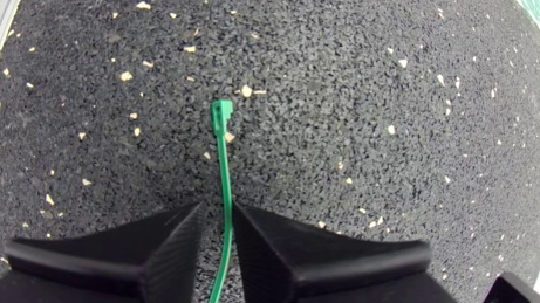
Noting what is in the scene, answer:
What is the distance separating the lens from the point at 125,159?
108mm

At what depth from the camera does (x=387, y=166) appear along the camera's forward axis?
12.9cm

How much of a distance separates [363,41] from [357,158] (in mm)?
61

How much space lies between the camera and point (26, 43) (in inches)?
3.76

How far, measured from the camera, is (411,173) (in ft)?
0.431

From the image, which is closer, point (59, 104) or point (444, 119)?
point (59, 104)

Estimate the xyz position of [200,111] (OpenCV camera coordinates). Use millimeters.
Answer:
(-30, -18, 114)

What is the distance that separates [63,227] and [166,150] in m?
0.071

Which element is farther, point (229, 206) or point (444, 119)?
point (444, 119)

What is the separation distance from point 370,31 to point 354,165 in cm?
7.3

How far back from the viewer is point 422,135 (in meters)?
0.133

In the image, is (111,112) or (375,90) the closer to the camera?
(111,112)

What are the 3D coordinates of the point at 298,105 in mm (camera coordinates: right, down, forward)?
(13, -21, 121)

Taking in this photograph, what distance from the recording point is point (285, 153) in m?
0.120

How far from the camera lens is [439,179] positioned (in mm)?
135

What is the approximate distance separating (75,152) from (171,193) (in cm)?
5.3

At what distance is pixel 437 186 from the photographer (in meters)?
0.135

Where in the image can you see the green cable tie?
[224,174]
